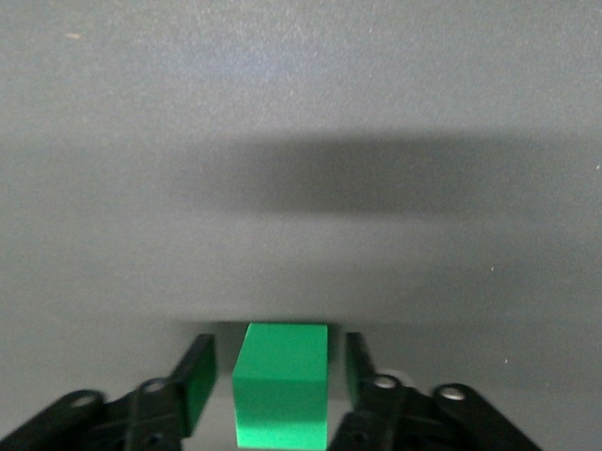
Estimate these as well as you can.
Would you say the green cube at column 280, row 399 or pixel column 60, row 426 is farther from the camera?
green cube at column 280, row 399
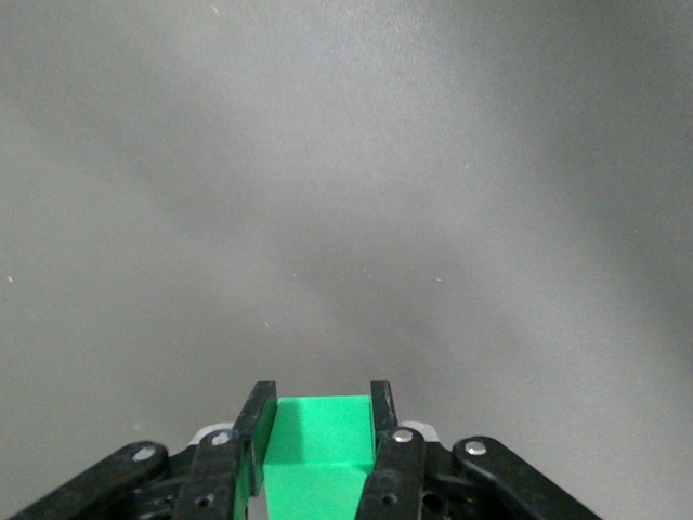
Would you say pixel column 179, row 18 or pixel column 549, row 403 is farther from the camera?
pixel column 549, row 403
